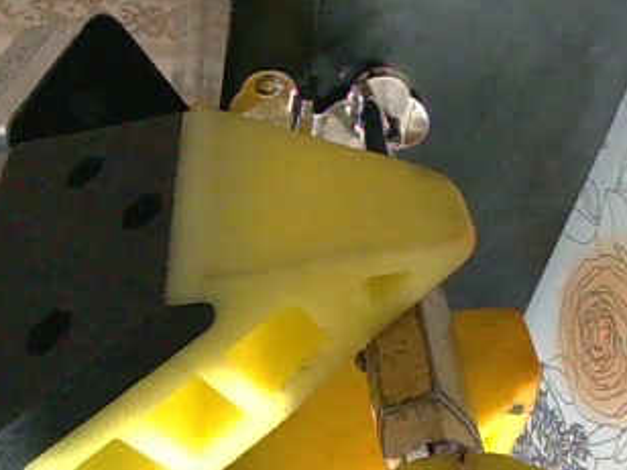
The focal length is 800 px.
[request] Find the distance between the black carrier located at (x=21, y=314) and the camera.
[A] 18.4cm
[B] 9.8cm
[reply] B
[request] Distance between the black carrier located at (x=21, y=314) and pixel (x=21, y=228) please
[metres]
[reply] 0.017m
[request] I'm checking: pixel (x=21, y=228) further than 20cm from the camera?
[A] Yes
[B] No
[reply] B
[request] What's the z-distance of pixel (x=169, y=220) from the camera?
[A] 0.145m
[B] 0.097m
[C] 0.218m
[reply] B
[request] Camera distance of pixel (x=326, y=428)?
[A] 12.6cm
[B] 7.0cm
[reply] A
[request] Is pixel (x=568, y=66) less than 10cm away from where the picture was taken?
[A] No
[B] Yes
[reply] A
